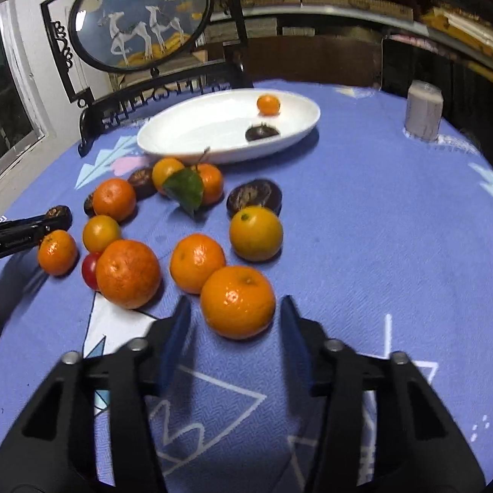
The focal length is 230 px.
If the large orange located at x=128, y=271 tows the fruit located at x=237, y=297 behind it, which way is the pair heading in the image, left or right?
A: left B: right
A
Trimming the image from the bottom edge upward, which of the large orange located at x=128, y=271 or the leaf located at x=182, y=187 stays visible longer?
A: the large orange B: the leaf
B
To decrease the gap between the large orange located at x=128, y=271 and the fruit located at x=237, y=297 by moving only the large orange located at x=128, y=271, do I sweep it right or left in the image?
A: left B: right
B
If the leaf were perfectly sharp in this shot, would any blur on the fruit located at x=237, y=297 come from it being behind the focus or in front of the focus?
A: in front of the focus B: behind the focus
A
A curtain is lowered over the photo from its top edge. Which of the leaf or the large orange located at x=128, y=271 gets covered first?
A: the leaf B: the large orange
A
